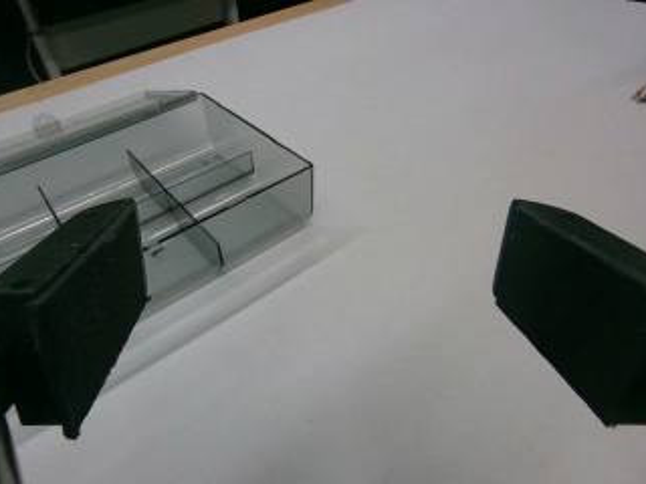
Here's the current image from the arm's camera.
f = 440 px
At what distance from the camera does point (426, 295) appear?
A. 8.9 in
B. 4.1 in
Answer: A
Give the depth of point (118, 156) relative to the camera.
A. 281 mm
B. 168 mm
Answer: A
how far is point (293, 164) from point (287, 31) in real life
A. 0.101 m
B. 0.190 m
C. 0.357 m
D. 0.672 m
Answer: C
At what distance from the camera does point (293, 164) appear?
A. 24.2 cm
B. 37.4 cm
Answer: A
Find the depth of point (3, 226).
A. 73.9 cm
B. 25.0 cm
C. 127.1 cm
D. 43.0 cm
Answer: B
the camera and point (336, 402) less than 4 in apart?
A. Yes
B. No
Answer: B
